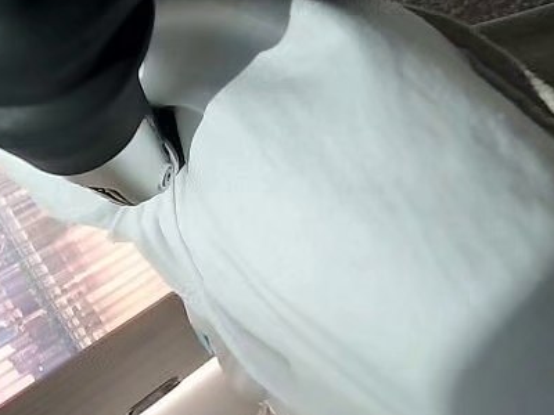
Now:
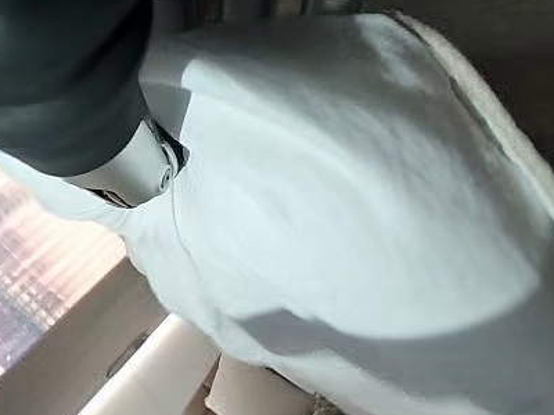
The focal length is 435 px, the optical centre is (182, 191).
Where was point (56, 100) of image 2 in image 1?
on the gripper
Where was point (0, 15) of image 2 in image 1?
on the gripper
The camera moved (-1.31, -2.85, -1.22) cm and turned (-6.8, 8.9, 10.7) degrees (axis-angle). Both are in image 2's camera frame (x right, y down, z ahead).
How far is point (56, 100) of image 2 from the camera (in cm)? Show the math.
In image 1: it moves with the camera, so can't triangulate
Depth by eye ≈ 7.5 cm
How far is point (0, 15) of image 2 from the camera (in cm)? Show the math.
In image 1: it moves with the camera, so can't triangulate
Depth by eye ≈ 6.0 cm
